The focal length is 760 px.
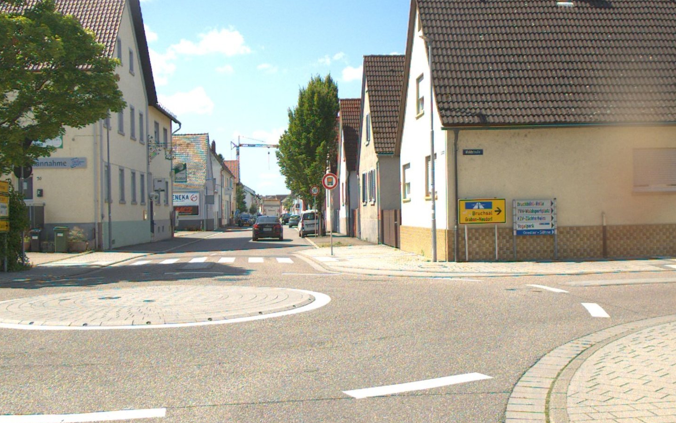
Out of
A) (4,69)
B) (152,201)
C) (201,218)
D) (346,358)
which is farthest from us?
(201,218)

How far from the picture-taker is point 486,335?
9168 millimetres

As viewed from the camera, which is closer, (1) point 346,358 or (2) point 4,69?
(1) point 346,358

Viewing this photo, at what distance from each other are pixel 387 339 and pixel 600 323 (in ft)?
10.1

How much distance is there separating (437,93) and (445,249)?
449 centimetres

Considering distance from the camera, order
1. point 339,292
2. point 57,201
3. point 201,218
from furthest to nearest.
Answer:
1. point 201,218
2. point 57,201
3. point 339,292

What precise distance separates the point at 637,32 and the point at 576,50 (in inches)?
101

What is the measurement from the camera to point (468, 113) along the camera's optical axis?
22.3 meters

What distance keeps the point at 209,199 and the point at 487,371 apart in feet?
217

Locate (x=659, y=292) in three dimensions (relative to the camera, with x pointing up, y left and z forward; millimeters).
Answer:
(-1368, -5724, 13643)

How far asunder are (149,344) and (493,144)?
15.7m

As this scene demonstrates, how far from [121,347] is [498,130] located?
52.7ft

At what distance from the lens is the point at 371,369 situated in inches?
283

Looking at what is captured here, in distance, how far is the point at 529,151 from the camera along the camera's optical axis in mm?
22443

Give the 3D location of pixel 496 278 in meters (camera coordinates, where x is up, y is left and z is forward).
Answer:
(-1.45, -3.61, 17.37)

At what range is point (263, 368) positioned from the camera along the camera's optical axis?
7288 mm

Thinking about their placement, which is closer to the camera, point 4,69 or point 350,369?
point 350,369

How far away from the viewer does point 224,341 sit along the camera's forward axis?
885cm

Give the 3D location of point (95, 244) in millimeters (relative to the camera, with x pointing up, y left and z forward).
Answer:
(-1448, 10987, 33985)

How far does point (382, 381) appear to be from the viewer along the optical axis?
22.5 feet

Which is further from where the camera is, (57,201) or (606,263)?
(57,201)

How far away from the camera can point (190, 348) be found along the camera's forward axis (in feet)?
27.5

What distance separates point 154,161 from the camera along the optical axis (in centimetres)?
4711
